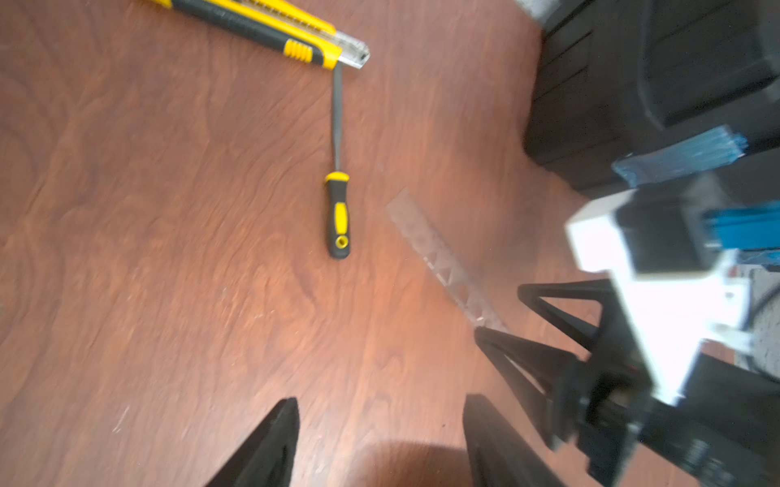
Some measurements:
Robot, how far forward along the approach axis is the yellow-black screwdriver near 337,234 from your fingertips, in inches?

about 4.8 in

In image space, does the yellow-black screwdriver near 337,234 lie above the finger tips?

yes

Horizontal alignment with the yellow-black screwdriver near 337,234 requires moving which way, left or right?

left

